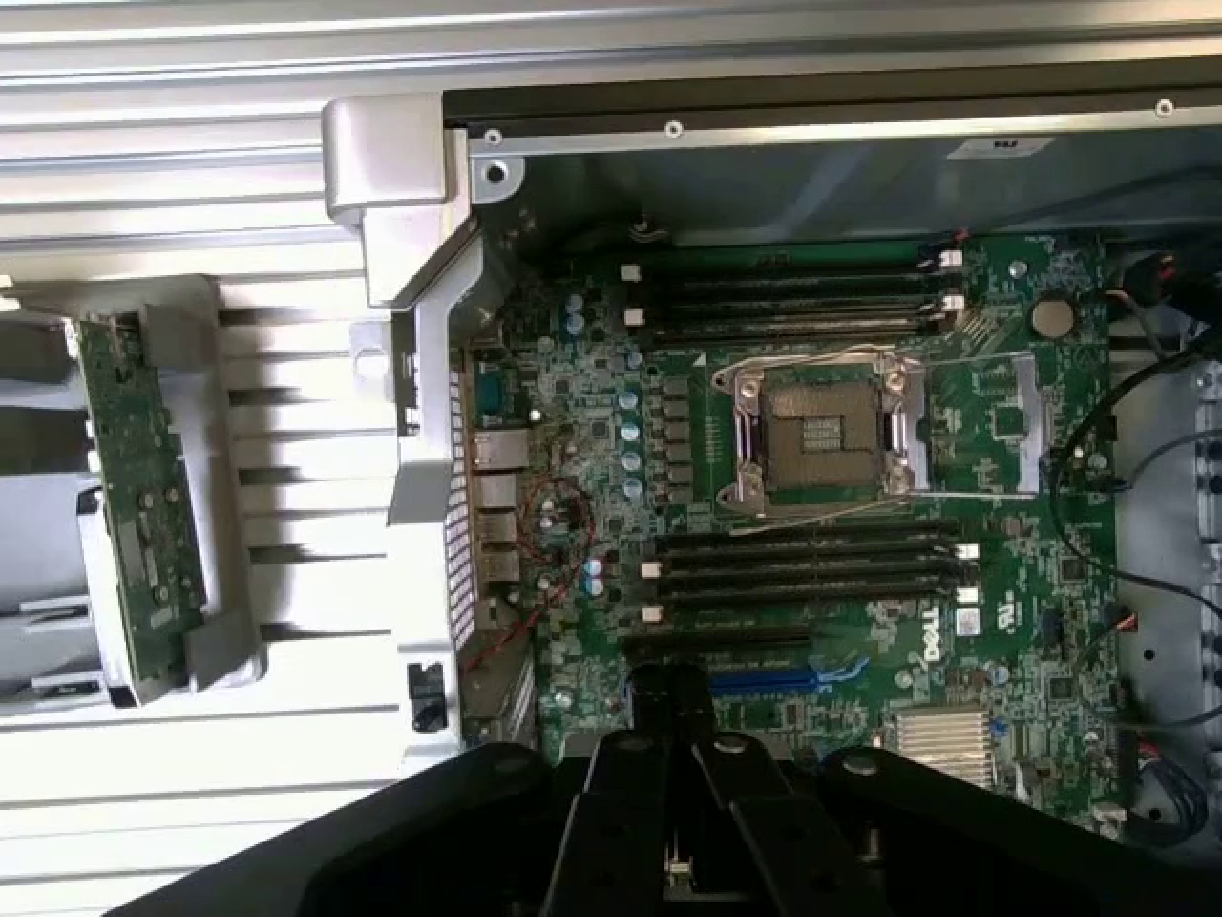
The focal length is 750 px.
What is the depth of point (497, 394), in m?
0.355
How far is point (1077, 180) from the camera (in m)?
0.275
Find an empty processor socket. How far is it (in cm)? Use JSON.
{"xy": [816, 423], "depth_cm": 35.9}
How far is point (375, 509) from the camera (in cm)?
37.9
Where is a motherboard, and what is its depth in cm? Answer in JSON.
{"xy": [573, 383], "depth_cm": 35.9}
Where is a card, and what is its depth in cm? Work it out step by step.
Pixel: (140, 495)
Edge pixels: (108, 315), (174, 684)
Size in pixels = √((174 - 108)² + (684 - 315)²) = 375 px
Actual size ≈ 16.0 cm
Distance = focal length · actual size / size in pixels = 750 · 16.0 / 375 = 32.0 cm
